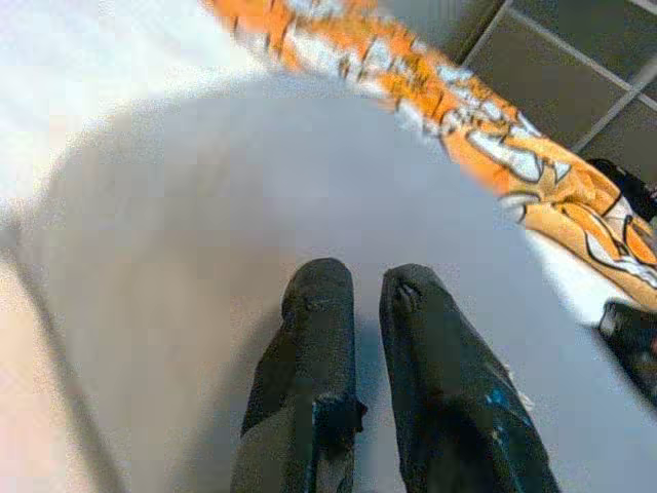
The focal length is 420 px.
(1) The spot at (341, 75) is how far from the spot at (326, 319)? Use m.
Solution: A straight line from the spot at (326, 319) to the spot at (341, 75) would be 0.707 m long.
(2) Does the spot at (8, 216) sit beyond the 0.6 m mark from the camera? True or false?
Solution: False.
(3) Determine whether the spot at (86, 21) is positioned farther from the camera than the spot at (440, 129). True or false?
Solution: False.
(4) Please tell me the depth of the spot at (341, 75) as seen from the camera. Use m.
Solution: The distance from the camera to the spot at (341, 75) is 0.713 m.
(5) how far between the spot at (440, 129) and the spot at (8, 216)
Use m.
Solution: Between the spot at (440, 129) and the spot at (8, 216), the distance is 0.606 m.
(6) Along the camera's depth axis, how much farther is the spot at (604, 221) than the spot at (326, 319)? Use m.
Solution: Compared with the spot at (326, 319), the spot at (604, 221) is farther from the lens by 0.674 m.
(7) What's the camera's distance to the spot at (420, 347)? Use m.
Solution: From the viewpoint of this photo, the spot at (420, 347) is 0.070 m away.
